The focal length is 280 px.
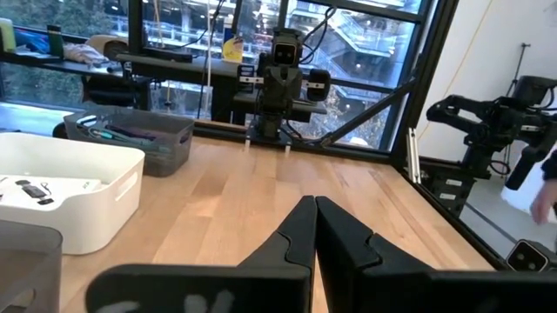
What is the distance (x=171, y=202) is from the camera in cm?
43.5

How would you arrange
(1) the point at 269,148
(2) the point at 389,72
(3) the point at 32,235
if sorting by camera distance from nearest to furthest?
(3) the point at 32,235, (1) the point at 269,148, (2) the point at 389,72

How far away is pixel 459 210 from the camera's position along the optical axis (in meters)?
0.82

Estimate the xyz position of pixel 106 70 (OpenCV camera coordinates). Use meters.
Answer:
(-1.146, -0.583, 1.834)

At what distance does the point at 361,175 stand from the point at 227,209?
0.37 meters

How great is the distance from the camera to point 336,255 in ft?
0.24

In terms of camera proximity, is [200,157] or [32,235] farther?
[200,157]

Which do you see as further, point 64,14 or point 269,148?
point 64,14

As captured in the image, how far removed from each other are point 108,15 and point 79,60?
0.55m

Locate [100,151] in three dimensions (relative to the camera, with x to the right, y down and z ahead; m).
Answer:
(-0.252, -0.011, 0.391)

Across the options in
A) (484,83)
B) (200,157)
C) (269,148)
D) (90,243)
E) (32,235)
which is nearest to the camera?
(32,235)

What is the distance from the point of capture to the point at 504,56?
97.81 inches

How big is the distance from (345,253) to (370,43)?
2295 mm

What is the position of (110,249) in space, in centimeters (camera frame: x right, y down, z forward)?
(-19.7, 10.4, 32.2)

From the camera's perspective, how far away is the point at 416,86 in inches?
28.00

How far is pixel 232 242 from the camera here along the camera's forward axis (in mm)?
371

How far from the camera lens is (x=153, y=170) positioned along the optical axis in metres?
0.50

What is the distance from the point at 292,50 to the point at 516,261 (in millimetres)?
505

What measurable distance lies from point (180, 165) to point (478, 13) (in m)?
2.89

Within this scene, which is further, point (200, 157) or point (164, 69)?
point (164, 69)

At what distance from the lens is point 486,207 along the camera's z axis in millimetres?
2451

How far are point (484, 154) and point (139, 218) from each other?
845mm

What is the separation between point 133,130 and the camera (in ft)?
1.77
